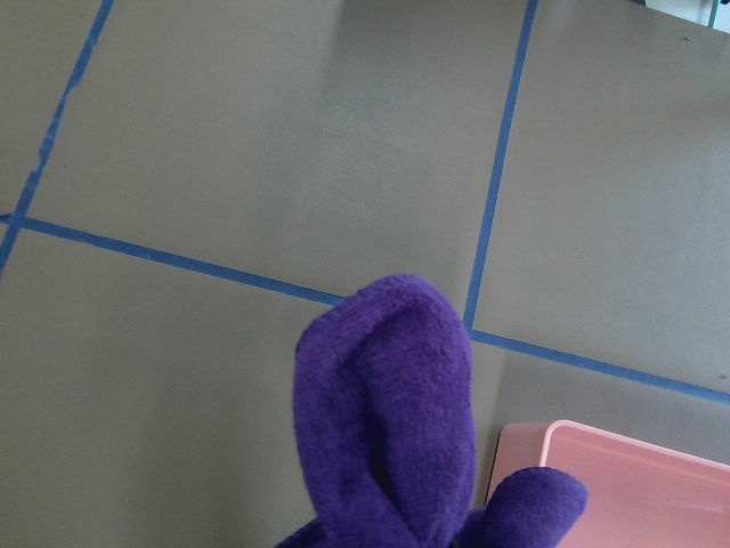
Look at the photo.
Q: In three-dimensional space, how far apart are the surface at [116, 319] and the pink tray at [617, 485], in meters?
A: About 0.464 meters.
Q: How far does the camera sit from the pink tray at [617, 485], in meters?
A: About 0.474 meters.
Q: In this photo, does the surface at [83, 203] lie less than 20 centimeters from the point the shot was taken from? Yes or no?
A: No.
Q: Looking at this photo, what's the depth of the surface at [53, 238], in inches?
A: About 17.7 inches.
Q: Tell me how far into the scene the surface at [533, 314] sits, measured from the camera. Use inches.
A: About 19.6 inches.
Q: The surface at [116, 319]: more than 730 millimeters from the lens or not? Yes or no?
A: No.
